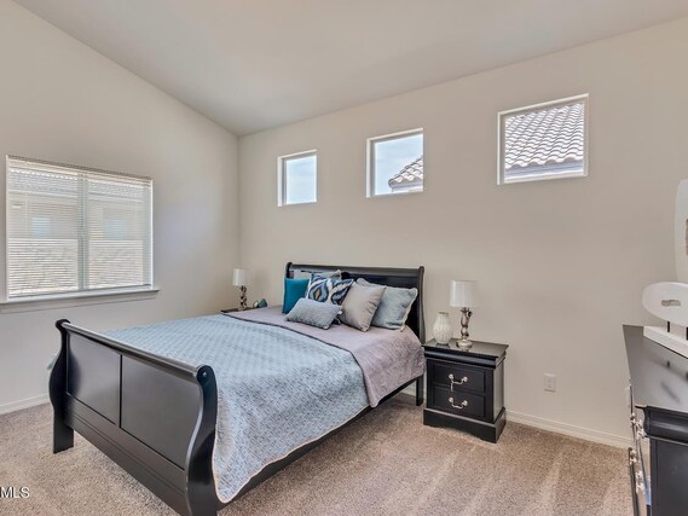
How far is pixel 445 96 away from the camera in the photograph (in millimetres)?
3285

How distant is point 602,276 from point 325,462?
88.2 inches

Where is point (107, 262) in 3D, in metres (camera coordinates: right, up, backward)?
(-2.37, -0.05, -3.70)

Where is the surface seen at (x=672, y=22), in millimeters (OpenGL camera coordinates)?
(2061, 1481, -2459)

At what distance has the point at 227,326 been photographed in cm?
304

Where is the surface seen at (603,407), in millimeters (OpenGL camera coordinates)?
(1789, -1034, -2683)

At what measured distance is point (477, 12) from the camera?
251 cm

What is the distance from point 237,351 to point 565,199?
251cm

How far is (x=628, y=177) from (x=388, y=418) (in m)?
2.43

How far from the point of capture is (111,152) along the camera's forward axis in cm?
365

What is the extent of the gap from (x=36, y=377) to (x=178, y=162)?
2.49 m

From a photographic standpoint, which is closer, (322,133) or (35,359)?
(35,359)

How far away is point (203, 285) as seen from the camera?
4540 millimetres

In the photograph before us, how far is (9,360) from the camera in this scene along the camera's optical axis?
3.04 metres

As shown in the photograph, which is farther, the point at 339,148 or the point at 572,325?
the point at 339,148

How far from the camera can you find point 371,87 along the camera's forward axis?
3.47 m

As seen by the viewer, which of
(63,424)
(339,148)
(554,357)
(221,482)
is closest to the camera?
(221,482)

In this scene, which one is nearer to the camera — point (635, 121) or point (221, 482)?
point (221, 482)

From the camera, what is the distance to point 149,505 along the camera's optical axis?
6.35ft

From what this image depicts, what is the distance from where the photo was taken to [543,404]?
2.91 metres

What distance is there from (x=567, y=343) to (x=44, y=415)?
13.4 feet

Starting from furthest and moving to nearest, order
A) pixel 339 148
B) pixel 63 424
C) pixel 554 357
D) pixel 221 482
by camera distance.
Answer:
pixel 339 148 > pixel 554 357 > pixel 63 424 > pixel 221 482

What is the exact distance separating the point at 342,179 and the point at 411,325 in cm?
164
